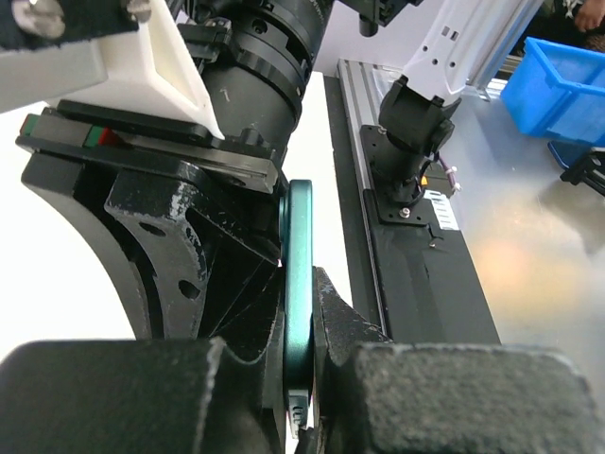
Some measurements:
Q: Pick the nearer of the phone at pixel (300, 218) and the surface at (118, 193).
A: the surface at (118, 193)
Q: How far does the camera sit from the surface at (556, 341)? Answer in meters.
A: 0.436 meters
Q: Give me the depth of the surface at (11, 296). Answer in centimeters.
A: 34.3 centimeters
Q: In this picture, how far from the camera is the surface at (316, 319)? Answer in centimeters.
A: 9.4 centimeters
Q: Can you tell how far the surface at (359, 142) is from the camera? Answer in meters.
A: 0.580 meters
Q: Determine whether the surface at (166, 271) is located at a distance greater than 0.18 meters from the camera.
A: no
